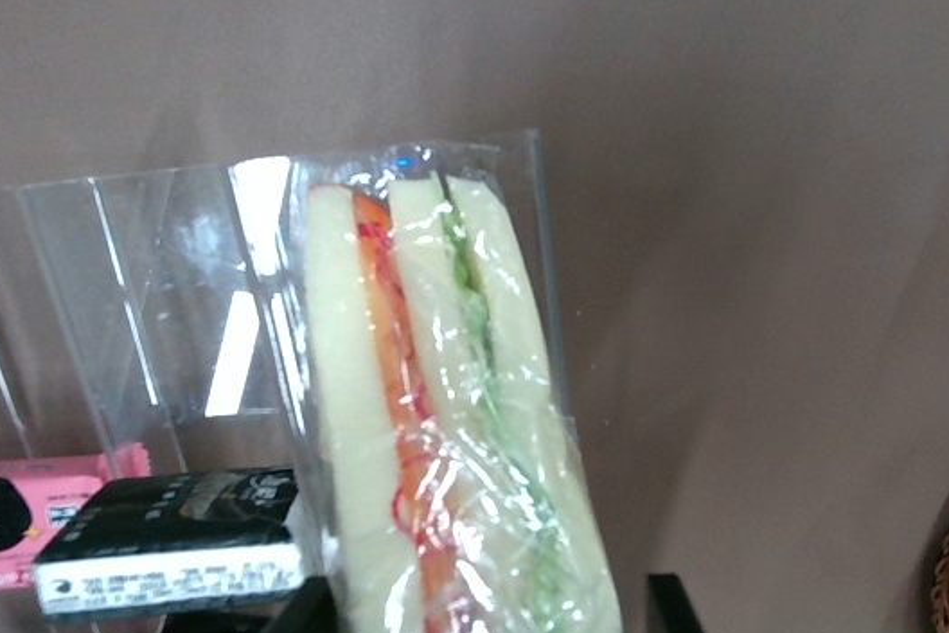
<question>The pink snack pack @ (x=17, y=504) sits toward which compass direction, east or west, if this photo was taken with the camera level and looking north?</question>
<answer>west</answer>
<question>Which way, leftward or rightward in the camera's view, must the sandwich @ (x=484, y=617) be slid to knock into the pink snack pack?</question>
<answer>leftward</answer>
